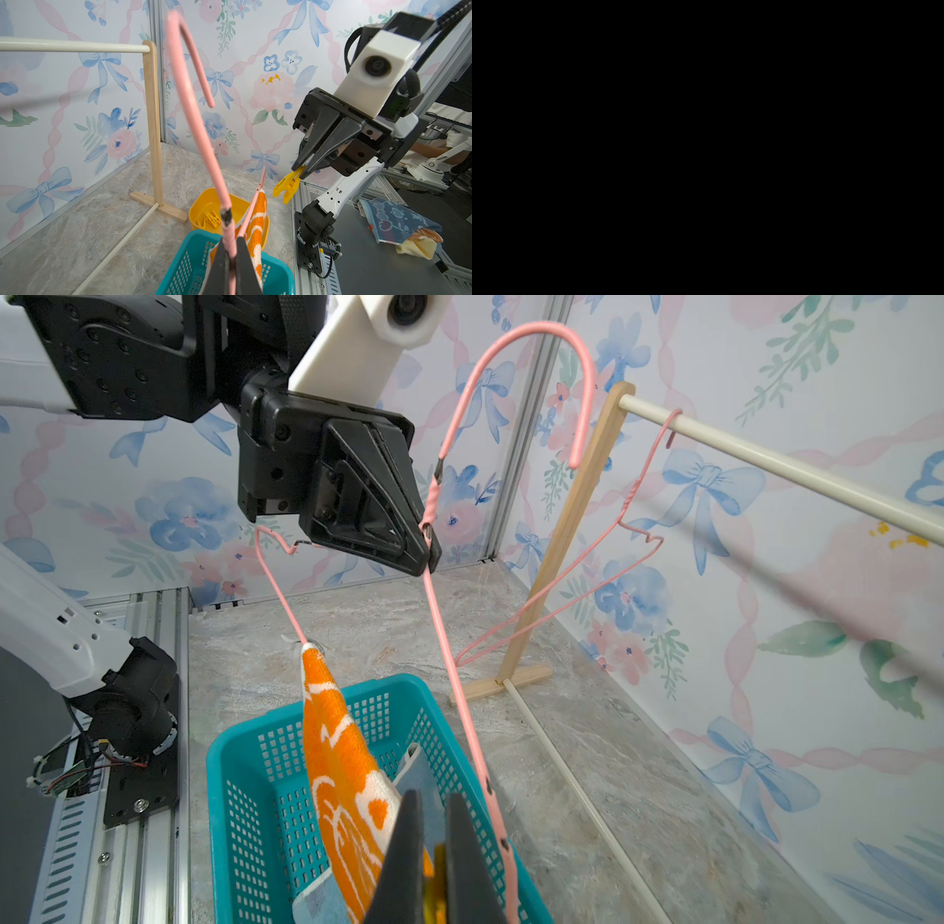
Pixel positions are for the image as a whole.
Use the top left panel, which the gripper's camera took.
How far back from the lens is the spot at pixel (148, 13)? A rough figure will do.
0.64 m
The spot at pixel (370, 242) is how far from the camera? A rough figure will do.
0.61 m
distance camera the yellow clothespin @ (289, 183)
A rough figure will do.
0.18 m
Camera-to-spot at pixel (198, 189) range? A rough figure will do.
0.67 m
